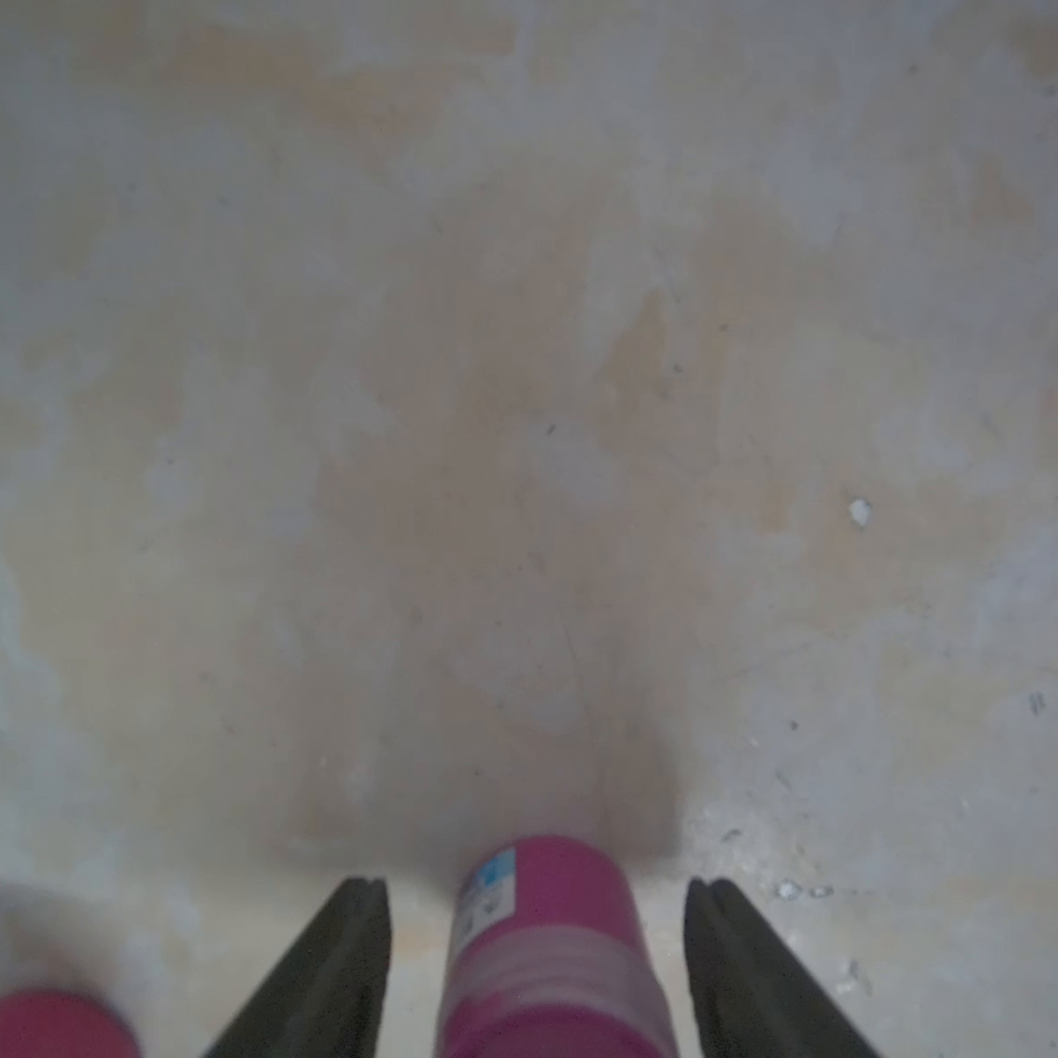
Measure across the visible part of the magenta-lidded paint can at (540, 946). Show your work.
Real size ≈ 3.0 cm
Opposite edges: (450, 946), (644, 946)
Size in pixels = 644 - 450 = 194 px
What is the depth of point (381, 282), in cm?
8.6
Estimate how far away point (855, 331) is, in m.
0.088
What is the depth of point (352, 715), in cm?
9.8
